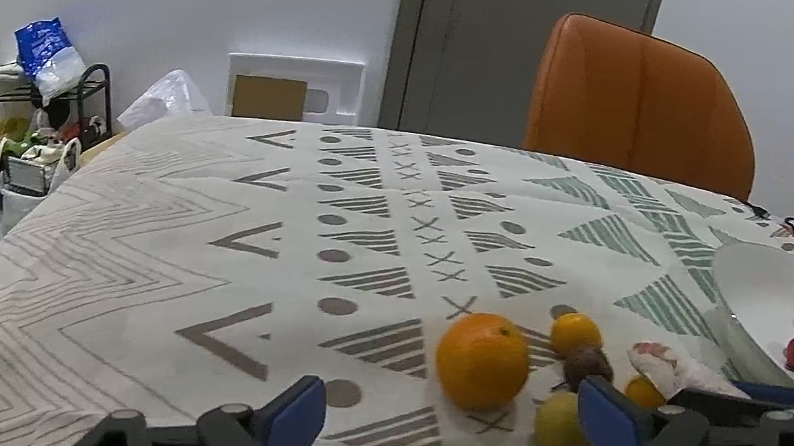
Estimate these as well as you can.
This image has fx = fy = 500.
[request] What's the grasp width for the large orange at (483, 361) in mm? A rough figure will do.
[reply] 38 mm.
[request] Which is the more faraway one, the large orange at (483, 361) or the white plate at (770, 291)?
[reply] The white plate.
[request] Estimate depth: the brown fruit at (584, 361). I need it in mm. A rough figure will do.
[reply] 226 mm.
[request] What distance is the small yellow fruit at (558, 430) from the camera at in mm? A rough figure will do.
[reply] 191 mm.
